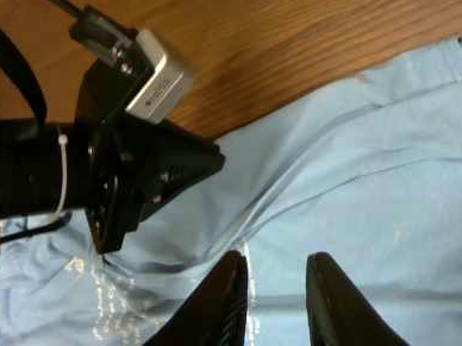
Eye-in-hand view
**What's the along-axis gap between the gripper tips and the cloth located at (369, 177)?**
21.3 centimetres

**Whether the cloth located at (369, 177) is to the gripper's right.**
Yes

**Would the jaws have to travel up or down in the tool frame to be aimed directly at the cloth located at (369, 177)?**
Down

